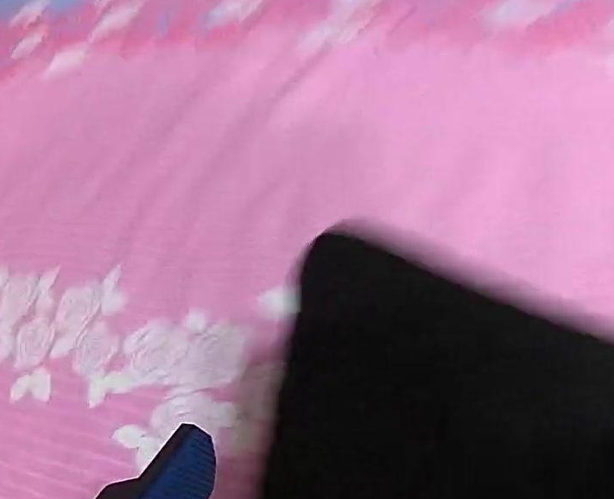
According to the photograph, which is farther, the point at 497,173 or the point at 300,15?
the point at 300,15

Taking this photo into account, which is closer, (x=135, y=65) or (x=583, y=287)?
(x=583, y=287)

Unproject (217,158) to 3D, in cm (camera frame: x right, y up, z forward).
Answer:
(-4.1, 4.0, 23.4)

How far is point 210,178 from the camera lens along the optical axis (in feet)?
0.75

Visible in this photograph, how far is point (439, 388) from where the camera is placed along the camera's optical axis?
15.1 cm

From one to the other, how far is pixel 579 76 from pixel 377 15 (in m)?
0.12

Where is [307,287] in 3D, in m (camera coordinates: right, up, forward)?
(0.000, -0.013, 0.184)

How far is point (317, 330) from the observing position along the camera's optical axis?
0.17 metres

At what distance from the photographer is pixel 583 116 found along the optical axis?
0.730 feet

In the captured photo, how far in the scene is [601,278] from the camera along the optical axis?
0.17 m

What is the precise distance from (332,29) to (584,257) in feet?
0.65

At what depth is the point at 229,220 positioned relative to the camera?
210 mm

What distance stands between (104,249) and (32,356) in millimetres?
54

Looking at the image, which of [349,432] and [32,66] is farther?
[32,66]

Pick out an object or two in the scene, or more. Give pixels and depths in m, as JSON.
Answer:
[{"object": "pink rose-print bed sheet", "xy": [504, 161], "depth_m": 0.210}, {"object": "black pants", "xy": [504, 489], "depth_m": 0.126}]

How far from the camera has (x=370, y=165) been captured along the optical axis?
0.22m

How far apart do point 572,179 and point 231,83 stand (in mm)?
177

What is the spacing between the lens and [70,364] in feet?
0.59
